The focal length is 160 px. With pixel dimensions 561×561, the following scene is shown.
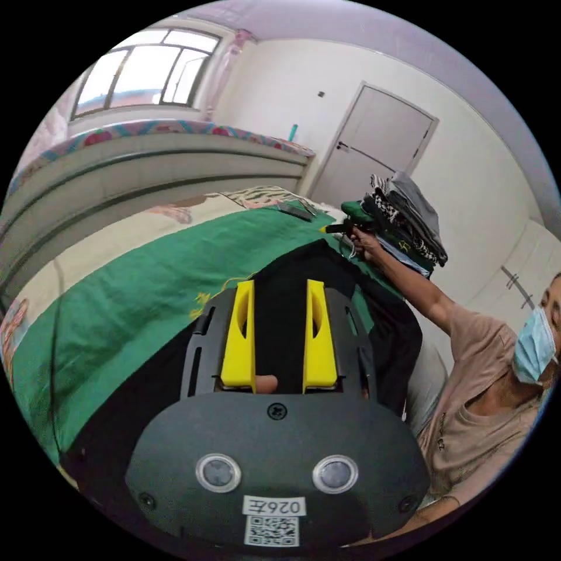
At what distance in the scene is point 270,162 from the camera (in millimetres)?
1279

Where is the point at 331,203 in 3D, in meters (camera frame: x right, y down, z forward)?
(0.613, -1.044, 1.883)

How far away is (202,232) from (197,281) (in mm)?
159

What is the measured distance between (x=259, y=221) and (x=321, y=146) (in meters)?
1.939

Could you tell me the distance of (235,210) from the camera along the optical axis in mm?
538

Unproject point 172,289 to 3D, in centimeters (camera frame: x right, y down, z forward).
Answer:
(-19.9, 0.7, 25.9)

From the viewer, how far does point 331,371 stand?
65 mm

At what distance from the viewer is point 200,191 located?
0.936m

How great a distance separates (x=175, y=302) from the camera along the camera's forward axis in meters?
0.250

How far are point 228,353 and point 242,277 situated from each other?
283 millimetres

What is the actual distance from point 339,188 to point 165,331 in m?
2.168

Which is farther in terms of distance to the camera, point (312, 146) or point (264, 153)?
point (312, 146)

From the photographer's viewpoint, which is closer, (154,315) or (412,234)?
(154,315)

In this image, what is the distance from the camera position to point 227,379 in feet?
0.199

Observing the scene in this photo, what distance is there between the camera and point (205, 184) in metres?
0.930

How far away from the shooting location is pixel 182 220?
1.348ft

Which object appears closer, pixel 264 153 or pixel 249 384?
pixel 249 384

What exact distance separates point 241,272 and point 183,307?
14.3 cm

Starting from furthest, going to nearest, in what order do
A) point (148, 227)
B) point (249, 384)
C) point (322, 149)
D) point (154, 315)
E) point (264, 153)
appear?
1. point (322, 149)
2. point (264, 153)
3. point (148, 227)
4. point (154, 315)
5. point (249, 384)

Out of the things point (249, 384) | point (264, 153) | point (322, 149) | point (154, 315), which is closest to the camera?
point (249, 384)

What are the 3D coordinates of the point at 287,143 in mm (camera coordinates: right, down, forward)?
(47, -1443, 1305)

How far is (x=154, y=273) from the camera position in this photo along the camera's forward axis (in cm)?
25.7

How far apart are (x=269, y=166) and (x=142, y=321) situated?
1.627 m
